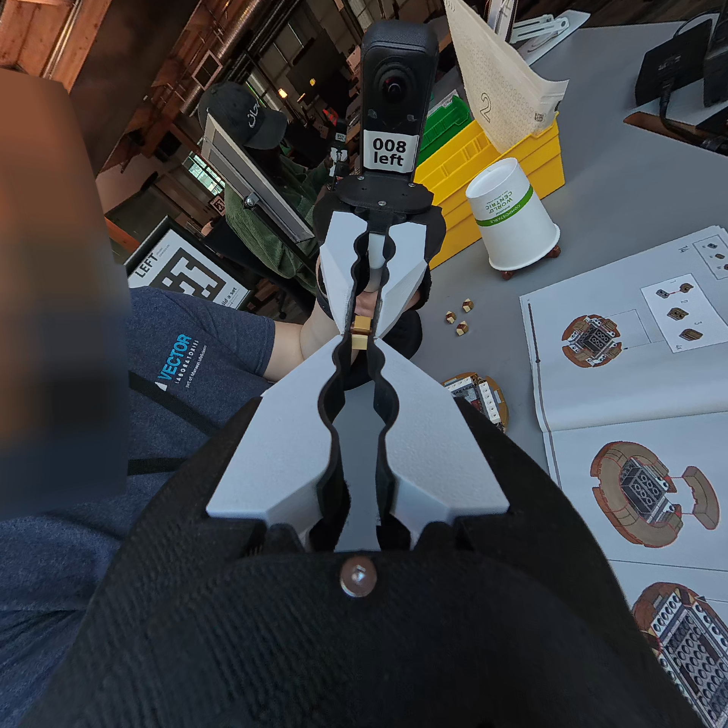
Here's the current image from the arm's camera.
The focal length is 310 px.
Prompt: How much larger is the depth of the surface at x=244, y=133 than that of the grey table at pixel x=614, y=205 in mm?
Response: around 347 mm

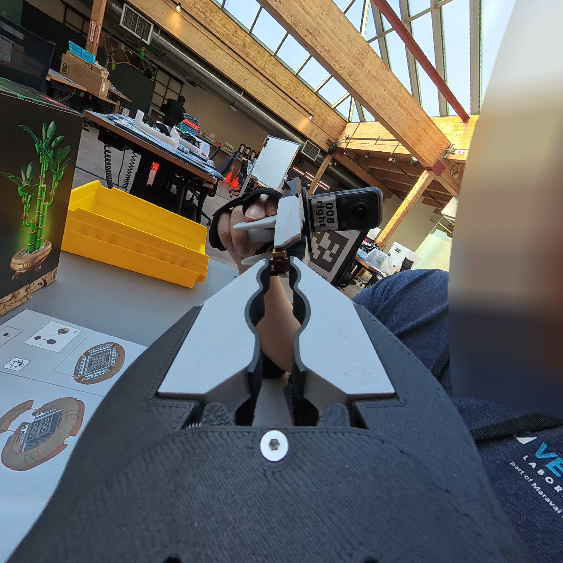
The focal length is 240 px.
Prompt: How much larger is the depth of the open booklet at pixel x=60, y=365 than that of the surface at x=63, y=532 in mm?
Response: around 253 mm

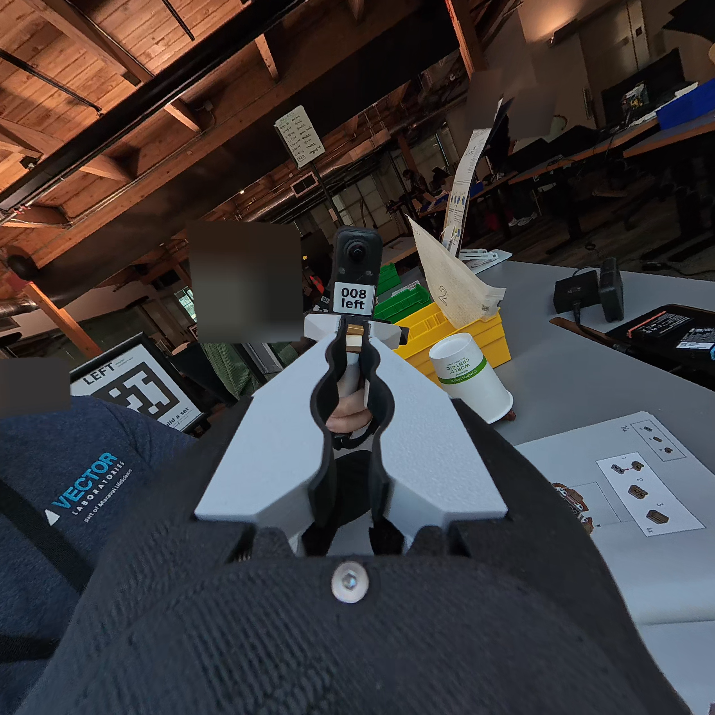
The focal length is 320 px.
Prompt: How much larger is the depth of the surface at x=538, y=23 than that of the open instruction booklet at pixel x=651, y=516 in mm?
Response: around 4349 mm

